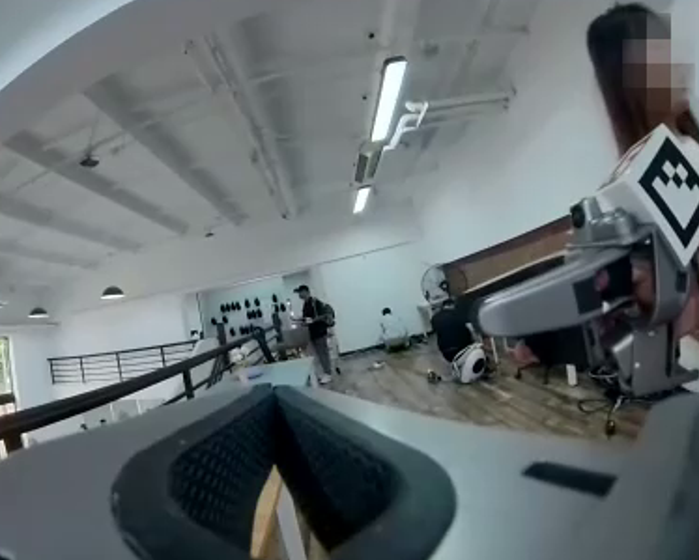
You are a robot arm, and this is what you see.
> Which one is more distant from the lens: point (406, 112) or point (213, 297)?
Point (213, 297)
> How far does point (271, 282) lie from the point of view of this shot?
5.75 metres
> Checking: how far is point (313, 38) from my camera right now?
2.01 metres
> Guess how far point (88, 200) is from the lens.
3.32 metres
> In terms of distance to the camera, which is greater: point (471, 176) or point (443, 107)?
Point (471, 176)
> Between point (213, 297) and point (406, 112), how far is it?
4.98 metres
